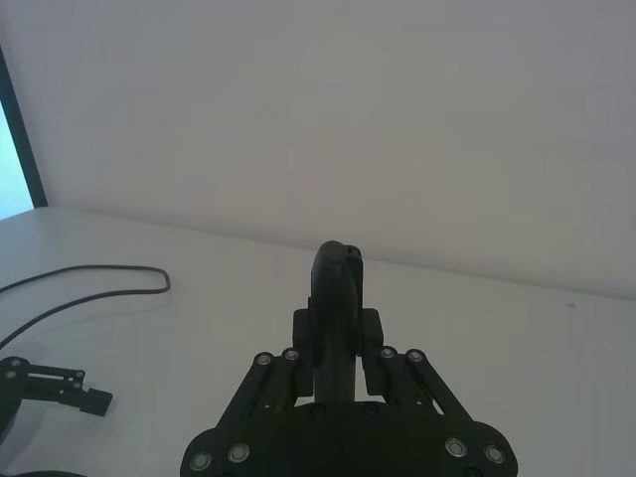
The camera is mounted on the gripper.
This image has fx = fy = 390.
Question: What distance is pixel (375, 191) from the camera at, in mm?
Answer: 556mm

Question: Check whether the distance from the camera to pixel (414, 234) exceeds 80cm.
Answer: no

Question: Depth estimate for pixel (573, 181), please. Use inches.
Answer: 18.6in

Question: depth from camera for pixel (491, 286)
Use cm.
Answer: 50.9cm

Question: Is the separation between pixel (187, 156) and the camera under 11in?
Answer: no

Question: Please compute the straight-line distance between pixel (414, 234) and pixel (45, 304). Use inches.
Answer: 18.7in

